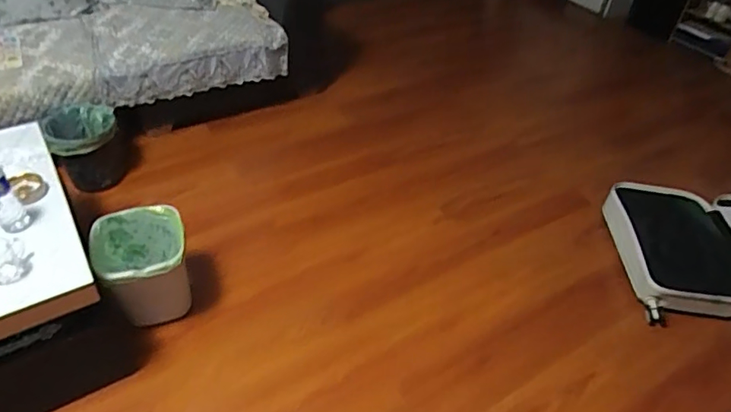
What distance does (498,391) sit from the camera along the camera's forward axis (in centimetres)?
142.7

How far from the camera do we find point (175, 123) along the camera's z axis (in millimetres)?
2135

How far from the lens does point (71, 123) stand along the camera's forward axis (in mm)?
1812

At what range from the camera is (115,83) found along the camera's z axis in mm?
1878

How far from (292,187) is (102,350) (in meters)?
0.893

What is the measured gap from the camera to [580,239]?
73.84 inches

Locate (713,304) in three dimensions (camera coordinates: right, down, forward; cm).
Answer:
(111.1, 31.4, 159.9)

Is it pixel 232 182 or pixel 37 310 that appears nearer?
pixel 37 310

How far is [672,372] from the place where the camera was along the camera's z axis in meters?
1.554

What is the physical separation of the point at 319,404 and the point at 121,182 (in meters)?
1.172

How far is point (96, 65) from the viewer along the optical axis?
6.121 feet

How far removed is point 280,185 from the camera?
6.591 feet

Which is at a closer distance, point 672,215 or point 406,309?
point 406,309

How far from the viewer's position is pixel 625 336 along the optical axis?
5.309ft

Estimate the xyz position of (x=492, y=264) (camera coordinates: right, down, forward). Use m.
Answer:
(0.443, 0.204, 1.758)

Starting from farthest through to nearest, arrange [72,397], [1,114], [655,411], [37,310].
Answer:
[1,114] > [655,411] > [72,397] > [37,310]

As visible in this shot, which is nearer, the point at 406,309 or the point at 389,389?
the point at 389,389

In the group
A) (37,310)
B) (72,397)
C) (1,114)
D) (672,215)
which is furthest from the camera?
(672,215)

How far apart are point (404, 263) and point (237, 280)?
57.3 cm

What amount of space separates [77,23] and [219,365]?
58.30 inches

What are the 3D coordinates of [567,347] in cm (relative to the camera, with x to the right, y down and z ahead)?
(62.2, 43.7, 154.6)

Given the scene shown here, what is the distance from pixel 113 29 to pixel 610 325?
212.8 centimetres

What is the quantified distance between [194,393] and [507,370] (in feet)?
2.932
